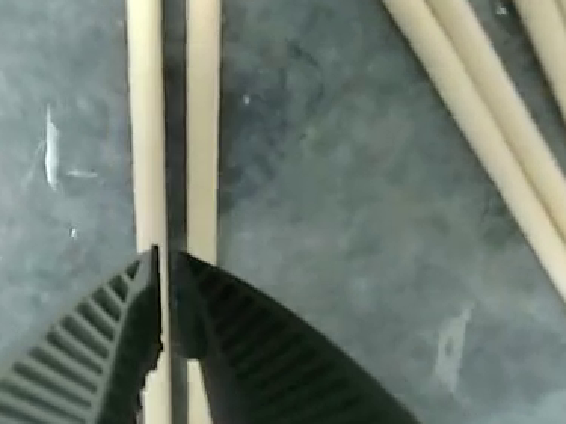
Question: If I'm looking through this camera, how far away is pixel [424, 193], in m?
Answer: Looks like 0.140 m.

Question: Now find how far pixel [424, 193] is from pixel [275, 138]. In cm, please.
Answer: Close to 3.3 cm.

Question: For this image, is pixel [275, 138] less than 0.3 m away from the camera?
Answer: yes

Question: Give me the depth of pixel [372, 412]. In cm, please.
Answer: It's about 9.1 cm away.

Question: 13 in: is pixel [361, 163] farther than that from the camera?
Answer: no

